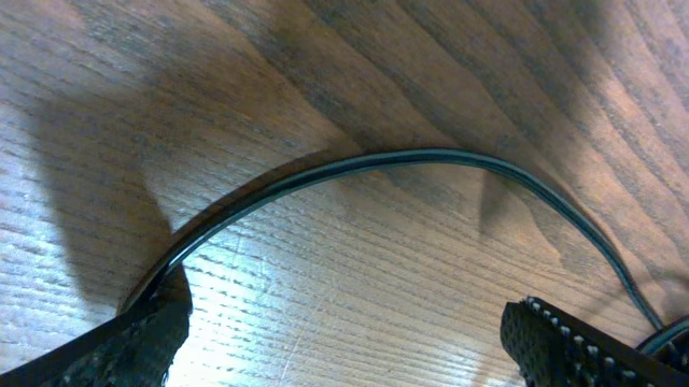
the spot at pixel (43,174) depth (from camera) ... 3.0 inches
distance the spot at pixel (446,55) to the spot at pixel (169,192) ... 3.1 inches
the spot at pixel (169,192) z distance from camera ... 3.4 inches
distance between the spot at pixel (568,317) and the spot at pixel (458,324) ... 2.3 inches
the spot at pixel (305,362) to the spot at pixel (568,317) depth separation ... 1.6 inches
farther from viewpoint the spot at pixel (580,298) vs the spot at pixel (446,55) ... the spot at pixel (580,298)
